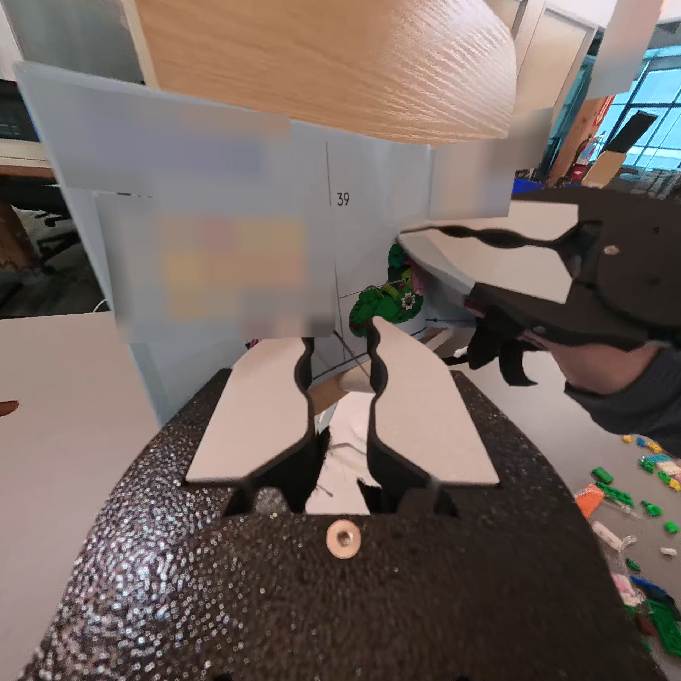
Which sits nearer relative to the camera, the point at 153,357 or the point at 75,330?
the point at 153,357

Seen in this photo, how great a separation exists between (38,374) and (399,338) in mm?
390

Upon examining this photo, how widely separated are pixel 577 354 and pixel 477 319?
59mm

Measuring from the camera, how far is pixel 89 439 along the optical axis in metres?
0.249

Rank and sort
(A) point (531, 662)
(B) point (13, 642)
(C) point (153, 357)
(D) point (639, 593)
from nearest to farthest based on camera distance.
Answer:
(A) point (531, 662) → (C) point (153, 357) → (B) point (13, 642) → (D) point (639, 593)

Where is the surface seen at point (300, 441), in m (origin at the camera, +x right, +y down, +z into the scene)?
(-0.010, 0.025, 0.071)

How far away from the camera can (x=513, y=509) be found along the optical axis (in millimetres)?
58

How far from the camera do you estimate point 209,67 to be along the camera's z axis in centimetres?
9.3

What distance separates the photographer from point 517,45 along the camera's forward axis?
3366 millimetres

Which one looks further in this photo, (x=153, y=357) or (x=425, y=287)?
(x=425, y=287)

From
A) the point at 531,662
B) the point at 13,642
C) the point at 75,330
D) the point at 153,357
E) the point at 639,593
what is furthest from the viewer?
the point at 75,330

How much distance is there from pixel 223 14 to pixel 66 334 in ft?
1.348

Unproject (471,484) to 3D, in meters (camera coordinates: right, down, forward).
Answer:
(0.029, 0.031, 0.062)

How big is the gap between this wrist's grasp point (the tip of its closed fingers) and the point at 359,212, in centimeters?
6.1

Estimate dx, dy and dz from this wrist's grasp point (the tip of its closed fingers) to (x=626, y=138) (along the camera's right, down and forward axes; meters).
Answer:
(2.104, -1.475, 1.956)

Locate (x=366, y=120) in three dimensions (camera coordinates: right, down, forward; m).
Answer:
(0.013, -0.111, 0.145)

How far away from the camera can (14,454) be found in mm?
231

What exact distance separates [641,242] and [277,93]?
0.176m

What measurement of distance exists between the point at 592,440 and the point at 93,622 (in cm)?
51.3

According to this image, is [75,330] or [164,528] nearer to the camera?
[164,528]

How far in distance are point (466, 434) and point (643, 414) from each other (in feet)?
0.561

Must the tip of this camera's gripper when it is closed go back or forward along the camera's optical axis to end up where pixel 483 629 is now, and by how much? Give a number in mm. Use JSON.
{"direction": "back", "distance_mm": 103}

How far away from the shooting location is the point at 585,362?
0.533 ft

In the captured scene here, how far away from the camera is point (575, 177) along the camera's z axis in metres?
2.956

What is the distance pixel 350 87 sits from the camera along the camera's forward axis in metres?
0.133

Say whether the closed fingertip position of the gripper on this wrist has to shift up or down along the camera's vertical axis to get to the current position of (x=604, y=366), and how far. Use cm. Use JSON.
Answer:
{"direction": "down", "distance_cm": 2.4}

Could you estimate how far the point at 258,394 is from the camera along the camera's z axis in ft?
0.276
